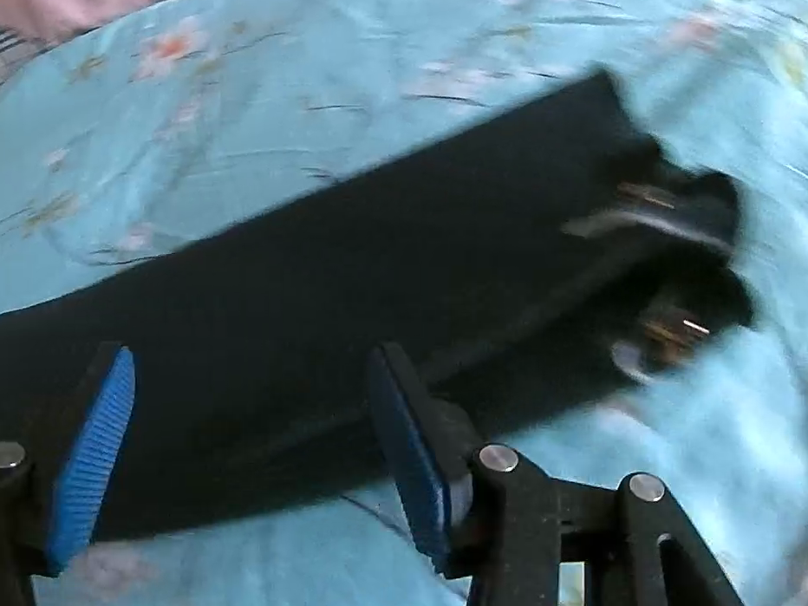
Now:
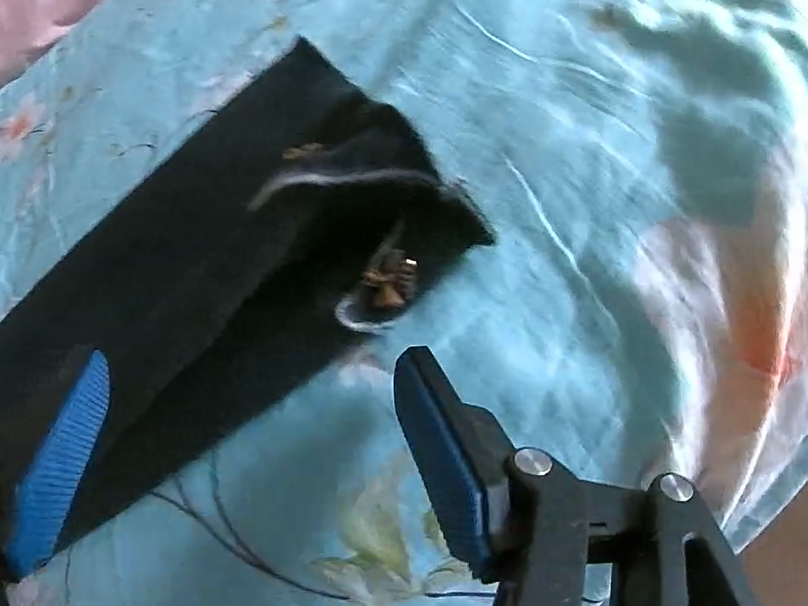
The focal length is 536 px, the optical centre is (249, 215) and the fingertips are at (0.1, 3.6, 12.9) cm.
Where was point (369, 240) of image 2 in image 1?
[643, 291]
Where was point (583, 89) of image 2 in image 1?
out of view
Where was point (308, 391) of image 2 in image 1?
[559, 424]
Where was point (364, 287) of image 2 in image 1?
[646, 337]
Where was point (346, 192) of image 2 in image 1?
[677, 246]
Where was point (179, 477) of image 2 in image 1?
[382, 485]
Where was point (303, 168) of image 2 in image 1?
[647, 210]
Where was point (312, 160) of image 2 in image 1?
[654, 205]
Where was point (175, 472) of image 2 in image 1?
[378, 480]
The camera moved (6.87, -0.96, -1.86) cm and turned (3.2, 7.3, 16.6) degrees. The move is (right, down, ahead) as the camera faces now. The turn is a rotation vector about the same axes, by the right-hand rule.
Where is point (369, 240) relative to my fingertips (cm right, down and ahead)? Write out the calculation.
Same point in image 1: (643, 291)
Lens distortion: too large to triangulate
Estimated depth ~ 14.9 cm
Right of the camera = (x - centre x) * depth / focal length = (369 - 249) * 14.9 / 536 = 3.3 cm
Down from the camera = (y - centre y) * depth / focal length = (240 - 215) * 14.9 / 536 = 0.7 cm
From the fingertips = (right, down, depth) - fingertips = (3.3, 0.7, 14.9) - (0.1, 3.6, 12.9) = (3.2, -2.9, 2.0) cm
Would the fingertips close on that exact spot? no
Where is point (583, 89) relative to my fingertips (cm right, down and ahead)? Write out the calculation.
Same point in image 1: out of view, so can't triangulate
Estimated depth ~ 14.2 cm
Right of the camera ~ 10.6 cm
Down from the camera ~ -4.0 cm
From the fingertips = (right, down, depth) - fingertips = (10.6, -4.0, 14.2) - (0.1, 3.6, 12.9) = (10.5, -7.6, 1.3) cm
Would the fingertips close on that exact spot? no
